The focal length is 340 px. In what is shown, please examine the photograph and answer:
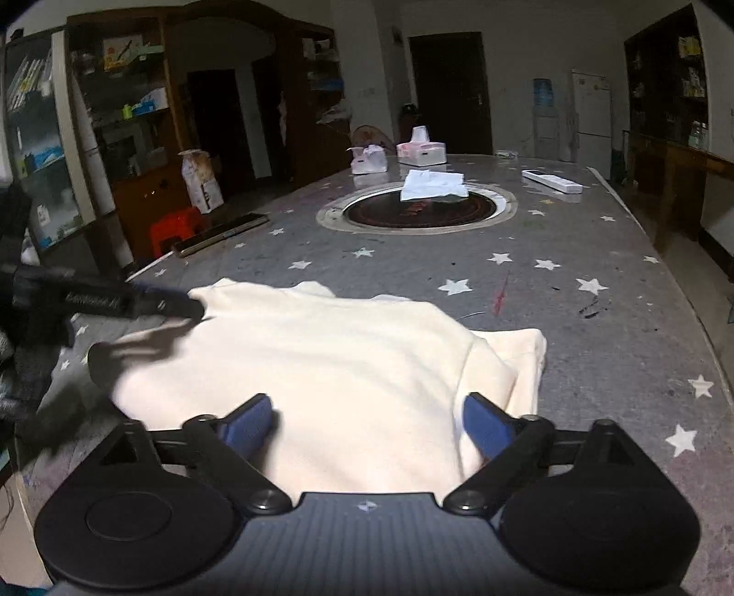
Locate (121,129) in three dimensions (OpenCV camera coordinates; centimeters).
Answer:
(-165.8, -127.7, 159.4)

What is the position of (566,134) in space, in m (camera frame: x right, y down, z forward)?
(2.659, -2.429, 3.473)

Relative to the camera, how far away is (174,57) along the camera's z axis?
5.559 feet

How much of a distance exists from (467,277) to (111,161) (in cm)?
237.5

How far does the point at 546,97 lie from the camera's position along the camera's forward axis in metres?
3.366

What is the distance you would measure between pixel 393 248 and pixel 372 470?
28.4 cm

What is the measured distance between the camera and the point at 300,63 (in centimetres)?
297.0

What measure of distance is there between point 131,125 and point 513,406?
8.760ft

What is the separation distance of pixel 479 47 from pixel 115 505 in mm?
5267

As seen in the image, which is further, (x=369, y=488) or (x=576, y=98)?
(x=576, y=98)

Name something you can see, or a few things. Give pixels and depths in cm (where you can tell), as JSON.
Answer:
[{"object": "water dispenser", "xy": [544, 115]}, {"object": "white fridge", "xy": [592, 110], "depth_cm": 290.5}, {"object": "cream garment", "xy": [330, 367], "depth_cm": 16.6}, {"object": "red stool", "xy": [177, 227], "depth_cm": 177.0}]

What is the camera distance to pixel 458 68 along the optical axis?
3.714 meters

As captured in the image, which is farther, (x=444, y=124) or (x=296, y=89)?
(x=444, y=124)

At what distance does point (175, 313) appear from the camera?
0.728 feet

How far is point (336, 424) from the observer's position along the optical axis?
0.135 metres

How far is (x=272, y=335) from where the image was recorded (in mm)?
216

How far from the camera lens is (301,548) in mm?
44
